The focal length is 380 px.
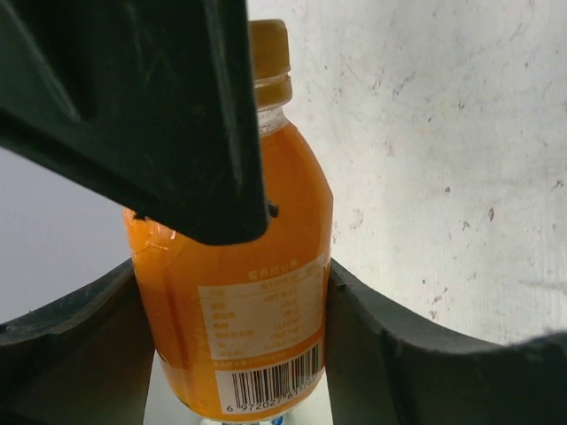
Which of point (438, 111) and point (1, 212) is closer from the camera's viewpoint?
point (438, 111)

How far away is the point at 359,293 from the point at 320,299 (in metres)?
0.013

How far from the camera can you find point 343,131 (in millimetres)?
472

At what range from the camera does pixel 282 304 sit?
10.0 centimetres

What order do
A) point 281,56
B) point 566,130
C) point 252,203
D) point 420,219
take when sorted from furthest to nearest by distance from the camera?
point 420,219 → point 566,130 → point 281,56 → point 252,203

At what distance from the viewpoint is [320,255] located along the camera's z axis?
4.16 inches

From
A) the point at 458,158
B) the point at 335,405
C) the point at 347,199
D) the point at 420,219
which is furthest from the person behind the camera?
the point at 347,199

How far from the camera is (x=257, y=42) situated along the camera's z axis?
0.085 meters

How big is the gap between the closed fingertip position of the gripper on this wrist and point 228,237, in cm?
8.3

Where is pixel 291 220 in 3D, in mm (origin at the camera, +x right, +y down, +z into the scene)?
(2, 2, 95)

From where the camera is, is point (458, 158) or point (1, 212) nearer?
point (458, 158)

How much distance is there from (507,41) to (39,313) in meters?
0.389

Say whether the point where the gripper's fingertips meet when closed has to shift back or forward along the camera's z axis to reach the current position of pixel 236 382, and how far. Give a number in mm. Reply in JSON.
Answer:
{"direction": "back", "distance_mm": 42}

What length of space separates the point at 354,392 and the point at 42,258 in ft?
2.096

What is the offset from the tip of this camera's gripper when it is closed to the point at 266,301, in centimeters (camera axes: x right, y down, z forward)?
(1.3, 0.4, -5.1)

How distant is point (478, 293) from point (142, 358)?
0.330m

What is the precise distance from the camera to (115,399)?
93 millimetres

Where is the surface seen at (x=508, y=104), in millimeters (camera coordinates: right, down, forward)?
(189, -90, 337)

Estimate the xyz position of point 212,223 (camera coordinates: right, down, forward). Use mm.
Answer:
(-12, 2, 65)

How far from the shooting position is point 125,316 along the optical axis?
100 millimetres

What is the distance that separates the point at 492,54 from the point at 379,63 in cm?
11.6

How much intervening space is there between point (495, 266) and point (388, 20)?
27.3 cm

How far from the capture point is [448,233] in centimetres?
37.9

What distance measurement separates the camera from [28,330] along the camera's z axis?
70 millimetres

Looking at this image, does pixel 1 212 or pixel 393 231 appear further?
pixel 1 212

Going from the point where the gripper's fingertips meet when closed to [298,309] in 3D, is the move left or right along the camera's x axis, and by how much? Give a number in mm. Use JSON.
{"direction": "right", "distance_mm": 22}

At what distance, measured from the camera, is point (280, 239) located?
3.69 inches
